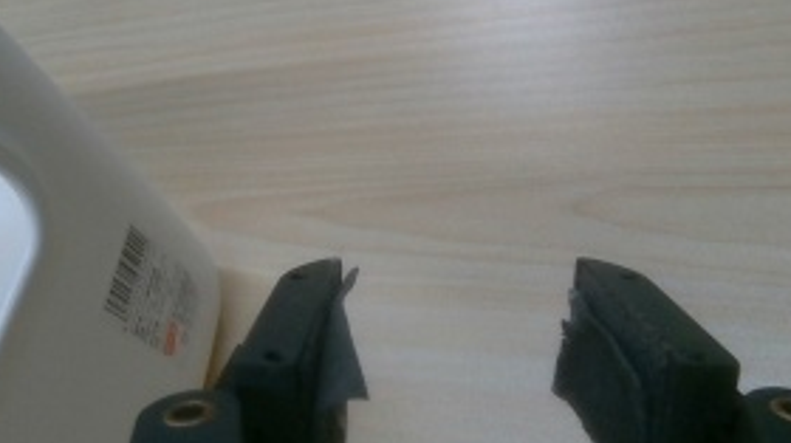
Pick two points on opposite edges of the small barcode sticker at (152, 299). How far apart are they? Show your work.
True size ≈ 2.5 cm
Endpoints: (139, 339), (168, 254)
Apparent size = √((168 - 139)² + (339 - 254)²) = 90 px
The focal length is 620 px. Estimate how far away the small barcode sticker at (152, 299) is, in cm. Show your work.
Distance = focal length · true size / apparent size = 620 · 2.5 / 90 = 17.2 cm
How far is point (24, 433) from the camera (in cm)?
12.6
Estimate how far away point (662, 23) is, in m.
0.221
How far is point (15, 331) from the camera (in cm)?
12.4
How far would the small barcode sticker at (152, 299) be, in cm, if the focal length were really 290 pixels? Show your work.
Distance = focal length · true size / apparent size = 290 · 2.5 / 90 = 8.1 cm
